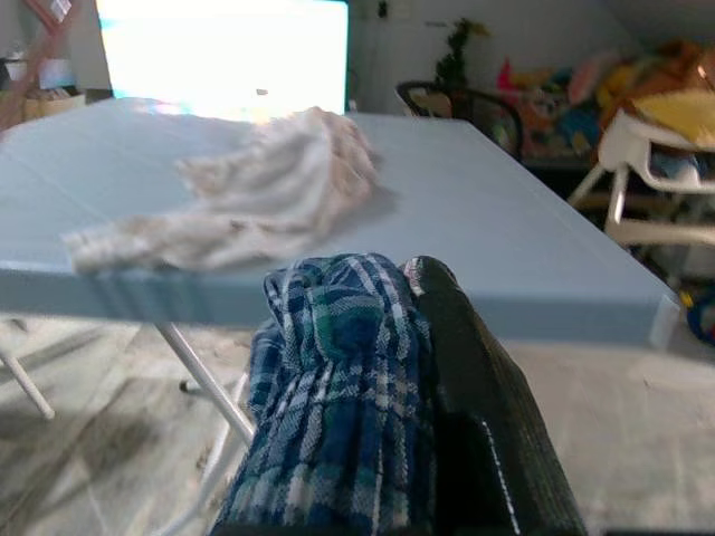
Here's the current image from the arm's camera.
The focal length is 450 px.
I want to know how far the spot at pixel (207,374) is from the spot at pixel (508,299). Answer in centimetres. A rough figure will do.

47 centimetres

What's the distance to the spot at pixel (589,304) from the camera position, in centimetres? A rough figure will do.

35 centimetres

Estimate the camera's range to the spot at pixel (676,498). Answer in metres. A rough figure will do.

1.02 metres

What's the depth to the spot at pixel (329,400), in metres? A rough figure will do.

0.06 metres

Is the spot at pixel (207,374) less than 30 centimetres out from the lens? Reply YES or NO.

NO

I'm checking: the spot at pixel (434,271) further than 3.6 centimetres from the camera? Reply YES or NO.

YES

